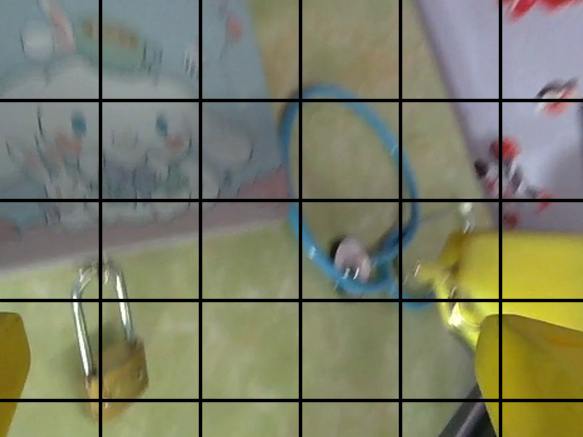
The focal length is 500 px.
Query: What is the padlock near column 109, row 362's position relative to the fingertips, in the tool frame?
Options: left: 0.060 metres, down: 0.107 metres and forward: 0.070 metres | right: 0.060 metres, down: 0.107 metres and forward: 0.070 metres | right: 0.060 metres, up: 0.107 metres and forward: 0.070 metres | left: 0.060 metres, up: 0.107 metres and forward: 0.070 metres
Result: left: 0.060 metres, down: 0.107 metres and forward: 0.070 metres
